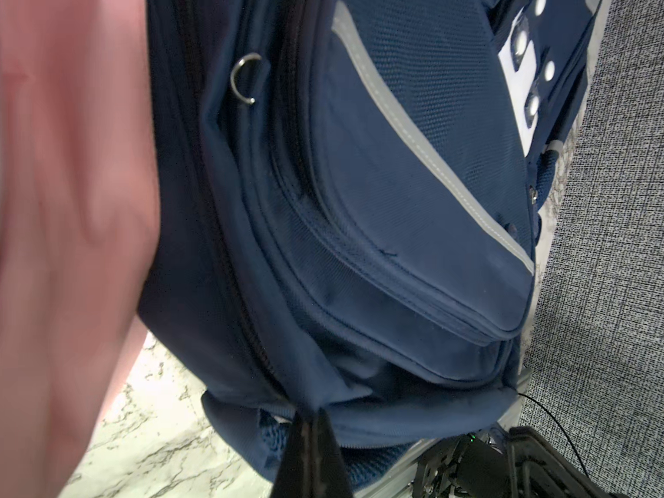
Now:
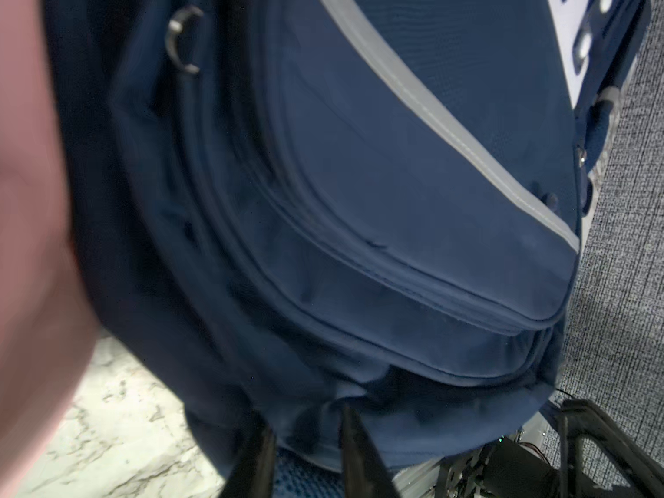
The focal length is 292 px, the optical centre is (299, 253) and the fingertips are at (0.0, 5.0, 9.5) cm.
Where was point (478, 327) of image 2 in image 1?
[458, 336]
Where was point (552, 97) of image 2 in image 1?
[509, 146]
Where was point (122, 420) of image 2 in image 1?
[158, 397]
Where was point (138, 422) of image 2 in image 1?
[170, 399]
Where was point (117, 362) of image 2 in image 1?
[159, 346]
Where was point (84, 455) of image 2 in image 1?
[126, 424]
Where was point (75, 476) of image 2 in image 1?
[117, 443]
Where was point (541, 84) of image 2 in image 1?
[500, 136]
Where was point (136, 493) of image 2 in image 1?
[163, 463]
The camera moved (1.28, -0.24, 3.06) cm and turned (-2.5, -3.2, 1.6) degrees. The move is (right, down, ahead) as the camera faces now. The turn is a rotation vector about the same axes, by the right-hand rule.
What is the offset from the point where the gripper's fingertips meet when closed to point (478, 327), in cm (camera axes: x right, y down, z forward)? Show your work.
Match in image 1: (458, 336)
Lens distortion: small
Corrected for the turn = (458, 336) rotated by (2.5, 3.2, -1.6) degrees = (480, 320)
Disparity in y = 320 - 327 = -7 px, too small to triangulate
Depth by eye ≈ 13.6 cm
Right of the camera ≈ 8.3 cm
Down from the camera ≈ 3.2 cm
From the fingertips = (right, down, depth) - fingertips = (8.3, 3.2, 13.6) - (0.0, 5.0, 9.5) = (8.3, -1.8, 4.1) cm
If I closed now, would that point be between the fingertips? no
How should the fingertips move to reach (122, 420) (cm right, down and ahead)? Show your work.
Match in image 1: (158, 397)
Lens distortion: small
Corrected for the turn = (158, 397) rotated by (2.5, 3.2, -1.6) degrees = (184, 382)
Disparity in x = 184 - 122 = 62 px
Pixels from centre = 184 - 299 = -115 px
Depth = (focal length × move right - pixels from centre × move ahead) / disparity = (292 × 1.28 - (-115) × 3.06) / 62 = (373.76 - (-351.9)) / 62 = 725.66 / 62 = 11.7 cm
Right of the camera ≈ -7.1 cm
Down from the camera ≈ 6.3 cm
From the fingertips = (right, down, depth) - fingertips = (-7.1, 6.3, 11.7) - (0.0, 5.0, 9.5) = (-7.1, 1.3, 2.2) cm
If I closed now, would that point be between the fingertips? no
